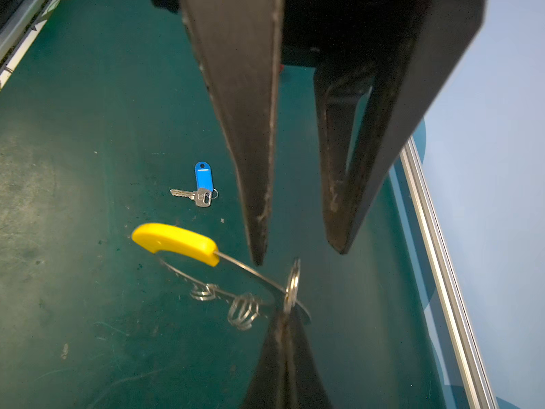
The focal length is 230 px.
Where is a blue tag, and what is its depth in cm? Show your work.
Location: (202, 169)
Edges: (201, 161), (205, 188)
Apparent span = √((205 - 201)² + (188 - 161)²) = 27 px
Real span ≈ 3.9 cm
Distance from the camera = focal length × real span / apparent span = 230 × 3.9 / 27 = 33.2 cm
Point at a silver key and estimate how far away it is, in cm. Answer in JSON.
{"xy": [200, 196], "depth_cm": 32.2}
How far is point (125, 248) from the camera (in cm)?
25.6
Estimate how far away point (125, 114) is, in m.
0.311
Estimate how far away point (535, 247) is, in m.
0.389
